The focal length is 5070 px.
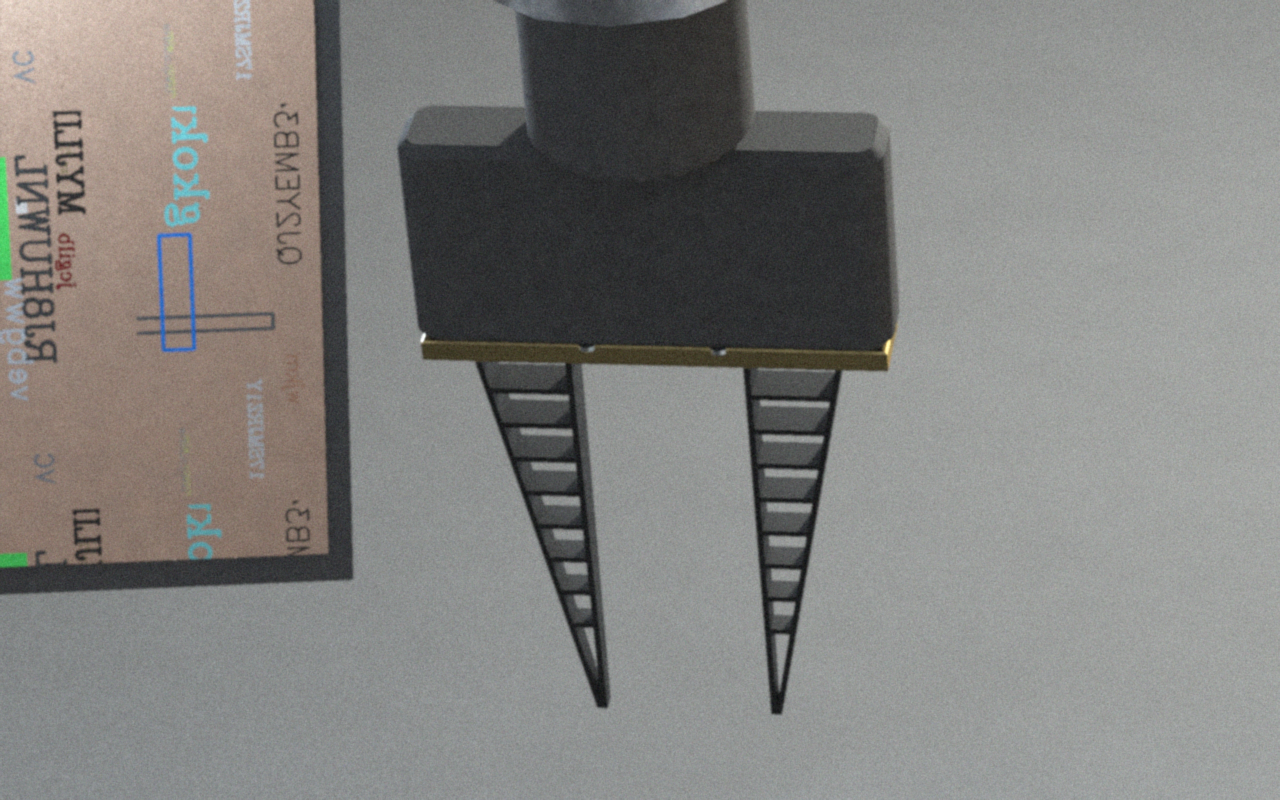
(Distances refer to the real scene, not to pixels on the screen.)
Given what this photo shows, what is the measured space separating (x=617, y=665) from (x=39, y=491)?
1.070 feet

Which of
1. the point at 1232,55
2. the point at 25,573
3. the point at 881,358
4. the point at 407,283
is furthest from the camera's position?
the point at 1232,55

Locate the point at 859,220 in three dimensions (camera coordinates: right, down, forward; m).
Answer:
(0.054, -0.045, 1.259)

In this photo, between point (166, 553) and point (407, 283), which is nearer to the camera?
point (166, 553)

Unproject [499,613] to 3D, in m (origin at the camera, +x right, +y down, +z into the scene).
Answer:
(-0.058, 0.088, 2.101)

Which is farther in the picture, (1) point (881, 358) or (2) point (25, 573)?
(2) point (25, 573)

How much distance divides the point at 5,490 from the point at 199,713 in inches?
9.08

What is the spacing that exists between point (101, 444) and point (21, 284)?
2.68 inches

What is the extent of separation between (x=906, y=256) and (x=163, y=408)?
70.5 centimetres

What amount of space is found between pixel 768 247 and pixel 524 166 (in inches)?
2.53

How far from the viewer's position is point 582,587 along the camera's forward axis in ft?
4.424

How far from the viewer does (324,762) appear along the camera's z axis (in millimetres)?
1984

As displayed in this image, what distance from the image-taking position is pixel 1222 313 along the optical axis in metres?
2.382

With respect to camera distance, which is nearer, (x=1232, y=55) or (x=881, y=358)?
(x=881, y=358)

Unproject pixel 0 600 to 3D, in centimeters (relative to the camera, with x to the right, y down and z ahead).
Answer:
(-26.6, 8.3, 211.0)

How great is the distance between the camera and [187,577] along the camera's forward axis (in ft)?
6.030

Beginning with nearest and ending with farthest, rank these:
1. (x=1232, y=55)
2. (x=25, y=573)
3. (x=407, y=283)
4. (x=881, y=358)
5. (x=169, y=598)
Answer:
(x=881, y=358) < (x=25, y=573) < (x=169, y=598) < (x=407, y=283) < (x=1232, y=55)

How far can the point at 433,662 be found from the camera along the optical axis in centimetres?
206.1

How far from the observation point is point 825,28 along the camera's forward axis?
8.944ft

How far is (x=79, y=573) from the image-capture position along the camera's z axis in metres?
1.833

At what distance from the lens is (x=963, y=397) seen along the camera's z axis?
7.532ft

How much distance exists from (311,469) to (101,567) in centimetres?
8.5

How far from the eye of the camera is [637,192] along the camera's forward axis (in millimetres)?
1264
